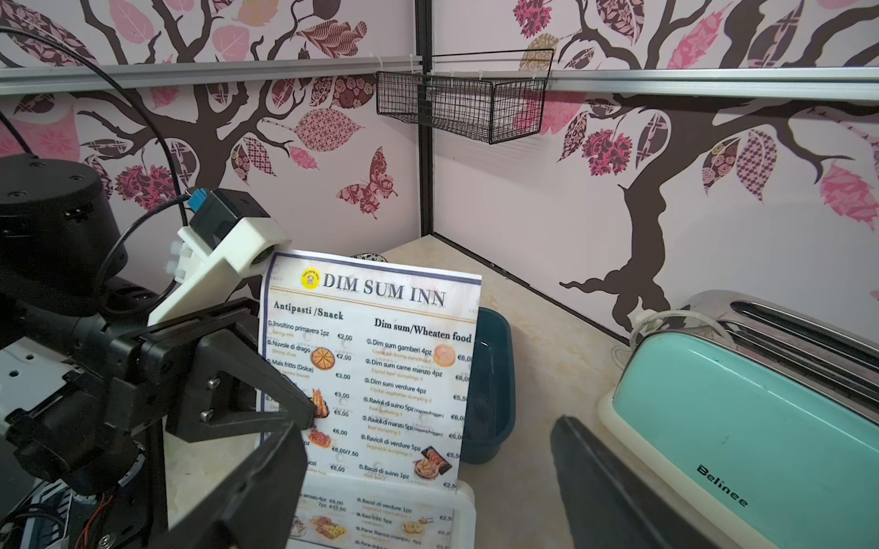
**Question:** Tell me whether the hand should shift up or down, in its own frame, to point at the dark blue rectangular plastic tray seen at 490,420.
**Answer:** Down.

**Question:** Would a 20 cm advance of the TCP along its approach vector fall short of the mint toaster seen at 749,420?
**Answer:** No.

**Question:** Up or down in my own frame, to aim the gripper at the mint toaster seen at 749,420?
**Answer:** Down.

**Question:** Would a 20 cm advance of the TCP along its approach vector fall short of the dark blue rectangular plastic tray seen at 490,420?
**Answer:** Yes.

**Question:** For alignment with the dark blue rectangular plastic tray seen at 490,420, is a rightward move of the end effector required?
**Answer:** Yes.

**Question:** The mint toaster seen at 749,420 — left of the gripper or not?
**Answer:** No.

